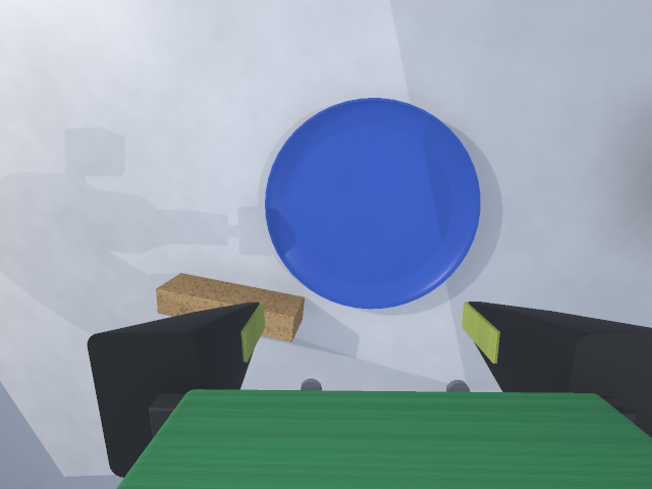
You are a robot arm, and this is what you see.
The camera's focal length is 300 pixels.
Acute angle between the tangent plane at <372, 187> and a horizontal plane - 0°
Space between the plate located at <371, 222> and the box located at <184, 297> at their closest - 0.7 in
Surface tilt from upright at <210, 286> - 0°
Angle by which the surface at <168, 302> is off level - 0°
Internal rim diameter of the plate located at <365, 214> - 7.0 in
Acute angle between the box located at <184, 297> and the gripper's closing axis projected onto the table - 8°
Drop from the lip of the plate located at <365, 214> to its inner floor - 0.4 in
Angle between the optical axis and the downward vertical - 20°
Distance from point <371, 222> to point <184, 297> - 7.4 in
